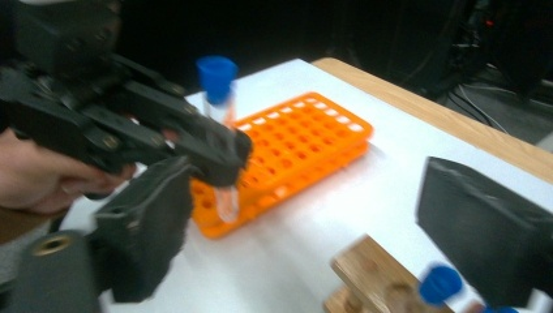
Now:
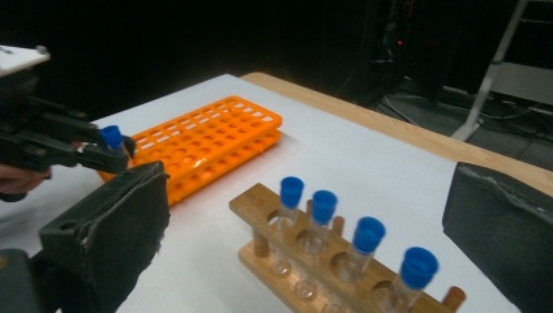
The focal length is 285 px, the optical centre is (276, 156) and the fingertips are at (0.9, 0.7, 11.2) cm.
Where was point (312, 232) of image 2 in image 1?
out of view
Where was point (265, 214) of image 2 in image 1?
[381, 289]
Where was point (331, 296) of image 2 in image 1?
out of view
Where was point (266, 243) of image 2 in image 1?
[361, 306]
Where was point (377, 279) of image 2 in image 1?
out of view
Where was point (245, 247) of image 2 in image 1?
[332, 296]
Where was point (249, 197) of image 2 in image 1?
[358, 256]
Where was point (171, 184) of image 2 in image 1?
[247, 200]
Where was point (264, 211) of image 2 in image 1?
[378, 282]
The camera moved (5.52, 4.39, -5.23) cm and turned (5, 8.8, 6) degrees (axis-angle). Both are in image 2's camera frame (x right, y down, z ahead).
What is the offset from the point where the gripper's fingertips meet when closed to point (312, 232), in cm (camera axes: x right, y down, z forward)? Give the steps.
Match in image 1: out of view, so can't triangulate
Estimated depth ≈ 19.5 cm
Right of the camera = (x - centre x) · depth / focal length = (312 - 276) · 19.5 / 285 = 2.5 cm
Down from the camera = (y - centre y) · depth / focal length = (232 - 156) · 19.5 / 285 = 5.2 cm
Offset = (right, down, depth) - fingertips = (2.5, 5.2, 19.5) - (0.9, 0.7, 11.2) = (1.6, 4.5, 8.3) cm
Between the fingers? no
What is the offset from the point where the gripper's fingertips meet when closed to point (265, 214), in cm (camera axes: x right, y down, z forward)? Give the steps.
Match in image 1: (381, 289)
Lens distortion: small
With the camera's turn undone = (381, 289) rotated by (-5, -8.8, -6) degrees = (351, 304)
Shift in y = 304 - 214 = 90 px
Pixels from centre = 304 - 156 = 148 px
Depth = (focal length · move down - pixels from centre · move ahead) / shift = (285 · 4.39 - 148 · (-5.23)) / 90 = (1251.15 - (-774.04)) / 90 = 2025.19 / 90 = 22.5 cm
Right of the camera = (x - centre x) · depth / focal length = (265 - 276) · 22.5 / 285 = -0.9 cm
Down from the camera = (y - centre y) · depth / focal length = (214 - 156) · 22.5 / 285 = 4.6 cm
Offset = (right, down, depth) - fingertips = (-0.9, 4.6, 22.5) - (0.9, 0.7, 11.2) = (-1.8, 3.9, 11.3) cm
Between the fingers? no
